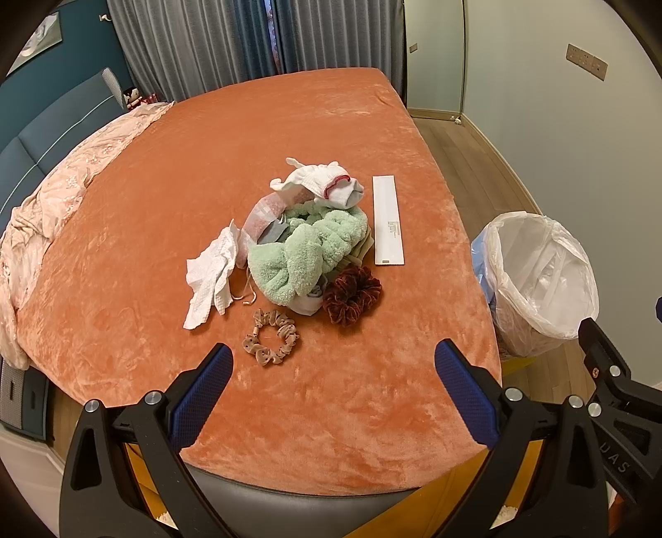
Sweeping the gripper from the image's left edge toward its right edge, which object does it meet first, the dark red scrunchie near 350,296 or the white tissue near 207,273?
The white tissue.

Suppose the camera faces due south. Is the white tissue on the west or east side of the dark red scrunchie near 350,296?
East.

